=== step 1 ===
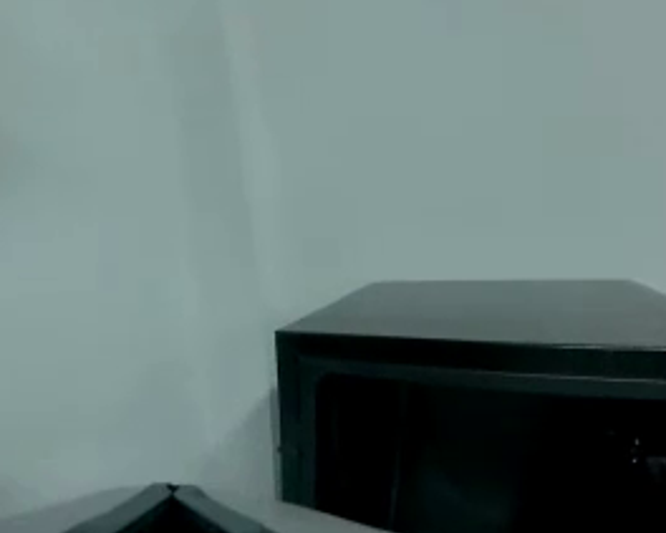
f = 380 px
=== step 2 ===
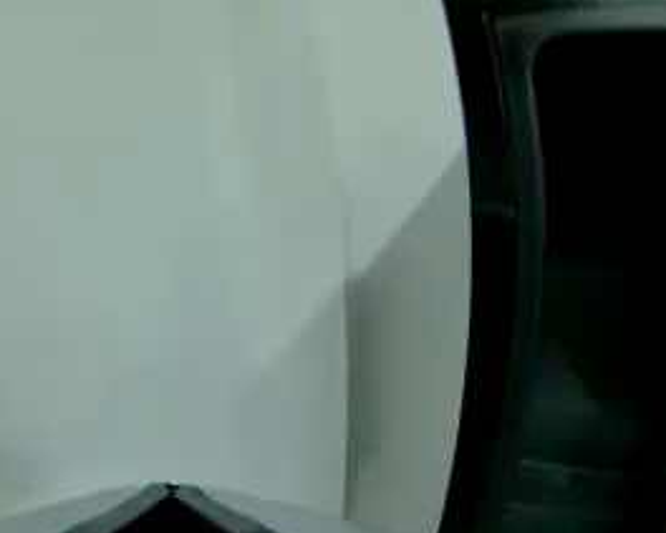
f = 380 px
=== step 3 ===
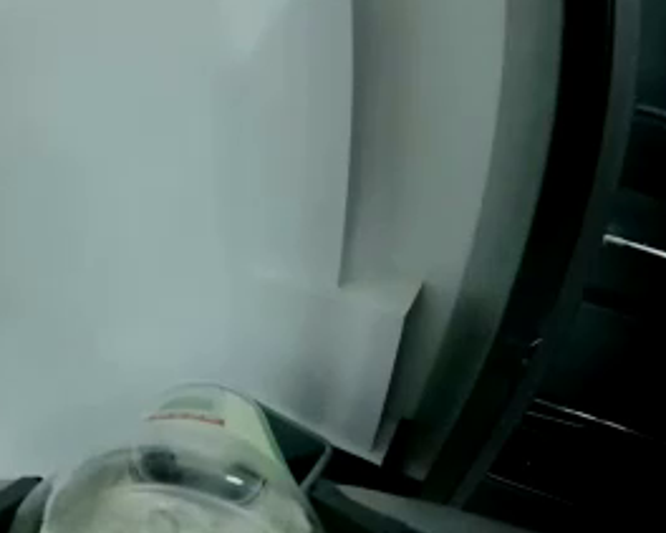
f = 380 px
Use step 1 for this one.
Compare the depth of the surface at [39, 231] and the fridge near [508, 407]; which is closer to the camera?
In the comparison between the surface at [39, 231] and the fridge near [508, 407], the closer to the camera is the surface at [39, 231].
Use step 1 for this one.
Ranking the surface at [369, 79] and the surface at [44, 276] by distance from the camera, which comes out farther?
Comparing how far the surface at [369, 79] and the surface at [44, 276] are from the camera, the farther is the surface at [369, 79].
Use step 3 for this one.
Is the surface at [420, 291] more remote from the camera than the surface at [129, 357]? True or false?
True.
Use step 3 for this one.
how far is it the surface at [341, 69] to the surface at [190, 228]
From the surface at [341, 69] to the surface at [190, 228] it is 0.272 metres.
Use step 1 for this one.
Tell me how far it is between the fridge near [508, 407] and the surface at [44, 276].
The fridge near [508, 407] and the surface at [44, 276] sit about 0.700 metres from each other.
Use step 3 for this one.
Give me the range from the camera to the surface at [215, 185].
From where the picture was taken, the surface at [215, 185] is about 0.496 metres away.
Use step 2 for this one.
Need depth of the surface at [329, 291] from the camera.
Looking through the camera, the surface at [329, 291] is about 0.556 metres away.
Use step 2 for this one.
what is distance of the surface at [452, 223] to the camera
As far as I can tell, the surface at [452, 223] is 0.552 metres from the camera.
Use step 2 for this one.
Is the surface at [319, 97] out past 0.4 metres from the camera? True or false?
True.
